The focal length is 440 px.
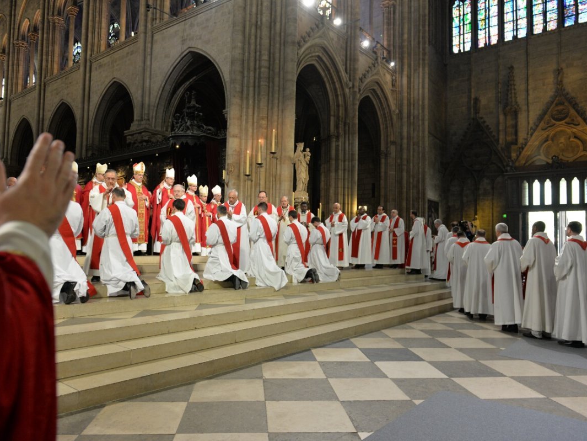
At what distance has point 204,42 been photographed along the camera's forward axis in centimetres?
1509

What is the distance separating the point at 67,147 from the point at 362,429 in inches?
1074

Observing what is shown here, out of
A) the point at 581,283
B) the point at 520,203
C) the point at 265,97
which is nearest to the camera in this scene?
the point at 581,283

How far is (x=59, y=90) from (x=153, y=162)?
421 inches

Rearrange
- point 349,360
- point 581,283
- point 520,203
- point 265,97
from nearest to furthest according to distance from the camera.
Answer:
point 349,360 → point 581,283 → point 265,97 → point 520,203

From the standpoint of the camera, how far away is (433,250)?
49.0 feet

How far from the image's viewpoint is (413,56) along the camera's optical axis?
2133cm

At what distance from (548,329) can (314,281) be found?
13.5 feet

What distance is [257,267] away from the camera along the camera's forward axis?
7.94 meters

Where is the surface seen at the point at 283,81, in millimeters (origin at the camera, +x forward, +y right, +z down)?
(13502, -305, -4297)

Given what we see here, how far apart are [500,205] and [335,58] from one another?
12653 millimetres

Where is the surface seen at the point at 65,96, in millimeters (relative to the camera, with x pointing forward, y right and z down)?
(21676, -11296, -6114)

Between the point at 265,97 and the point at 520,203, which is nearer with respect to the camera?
the point at 265,97

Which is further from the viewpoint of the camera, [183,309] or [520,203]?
[520,203]

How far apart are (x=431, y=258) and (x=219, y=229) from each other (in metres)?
10.3

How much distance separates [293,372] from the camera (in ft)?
15.8

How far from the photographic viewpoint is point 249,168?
12.6m

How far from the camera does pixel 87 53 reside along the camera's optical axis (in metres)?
20.5

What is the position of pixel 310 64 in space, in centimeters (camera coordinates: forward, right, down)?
(1628, 62, -582)

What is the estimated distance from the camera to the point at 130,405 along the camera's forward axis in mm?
3731

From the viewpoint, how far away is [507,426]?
338cm

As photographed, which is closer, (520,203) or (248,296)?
(248,296)

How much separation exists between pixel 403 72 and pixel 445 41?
23.5 feet
